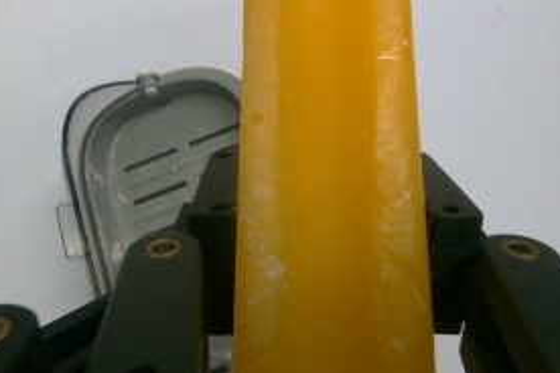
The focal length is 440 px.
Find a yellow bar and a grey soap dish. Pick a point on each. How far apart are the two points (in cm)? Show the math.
Yellow bar: at (333, 337), depth ≈ 7.0 cm
Grey soap dish: at (149, 124), depth ≈ 20.0 cm
Offset in the image plane ≈ 8.8 cm
Depth offset = 20.0 - 7.0 = 13.0 cm
Straight-line distance = sqrt(offset in the image plane^2 + depth offset^2) = sqrt(8.8^2 + 13.0^2) = 15.7 cm
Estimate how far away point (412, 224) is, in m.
0.074
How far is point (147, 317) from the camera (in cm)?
6.1
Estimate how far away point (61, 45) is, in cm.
23.7
